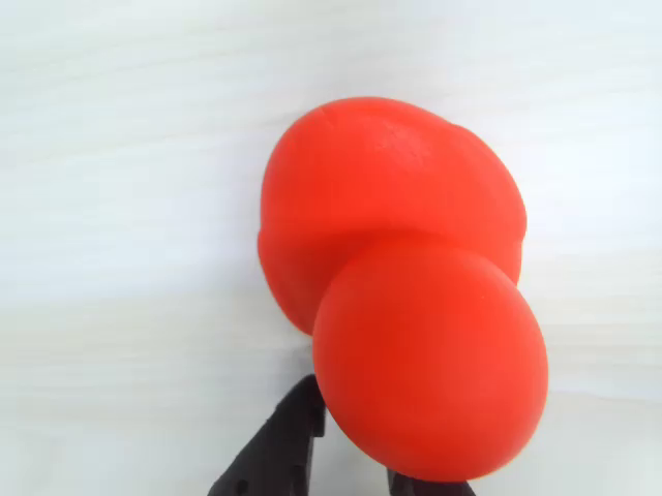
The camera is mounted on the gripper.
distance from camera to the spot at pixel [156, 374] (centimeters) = 13
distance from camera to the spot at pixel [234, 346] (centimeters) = 12
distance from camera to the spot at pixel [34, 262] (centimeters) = 14
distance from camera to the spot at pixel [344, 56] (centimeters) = 12
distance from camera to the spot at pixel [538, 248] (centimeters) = 11
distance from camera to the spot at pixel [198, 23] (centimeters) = 13
